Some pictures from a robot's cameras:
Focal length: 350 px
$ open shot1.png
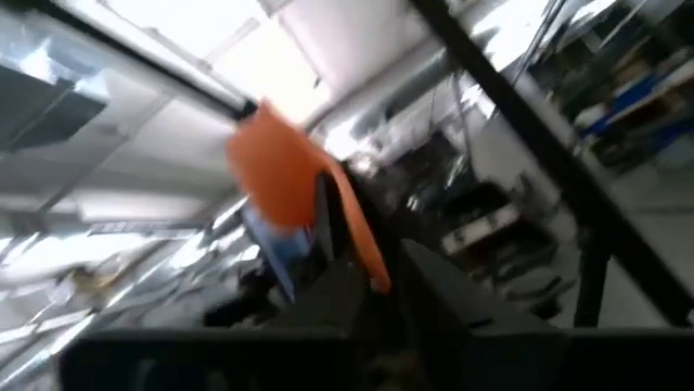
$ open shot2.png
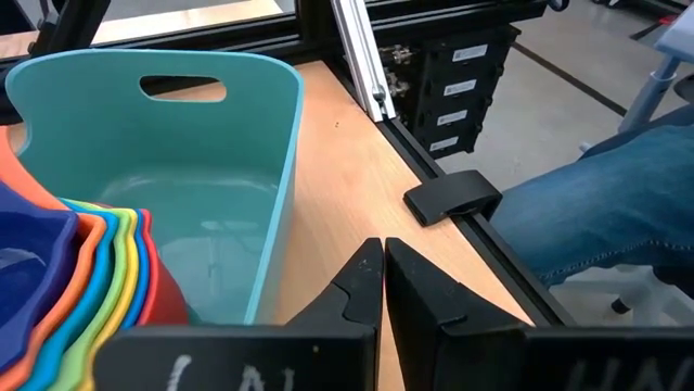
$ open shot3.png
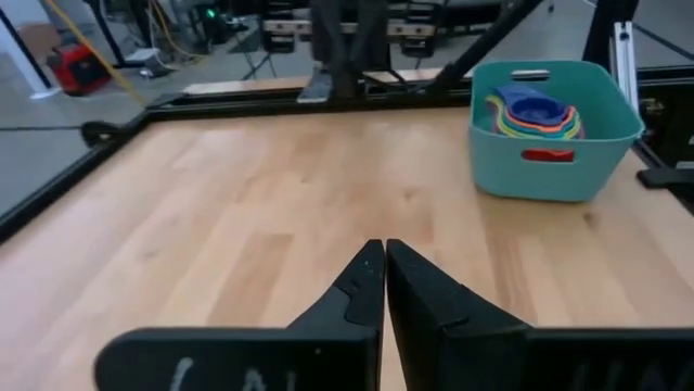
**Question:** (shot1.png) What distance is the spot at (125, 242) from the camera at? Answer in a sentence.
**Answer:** The distance between the lens and the spot at (125, 242) is 12.8 ft.

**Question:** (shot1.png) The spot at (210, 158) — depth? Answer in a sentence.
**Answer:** The distance from the camera to the spot at (210, 158) is 12.6 ft.

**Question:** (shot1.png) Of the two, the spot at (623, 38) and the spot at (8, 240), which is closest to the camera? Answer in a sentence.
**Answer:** Of the spot at (623, 38) and the spot at (8, 240), the lower depth value goes to the spot at (8, 240).

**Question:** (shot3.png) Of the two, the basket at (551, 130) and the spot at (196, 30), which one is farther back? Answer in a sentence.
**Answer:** Given the basket at (551, 130) and the spot at (196, 30), the farther one from the lens is the spot at (196, 30).

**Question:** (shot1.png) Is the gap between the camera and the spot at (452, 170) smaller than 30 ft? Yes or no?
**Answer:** yes

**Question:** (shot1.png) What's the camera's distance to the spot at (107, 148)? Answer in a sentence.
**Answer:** From where the picture was taken, the spot at (107, 148) is about 9.4 ft away.

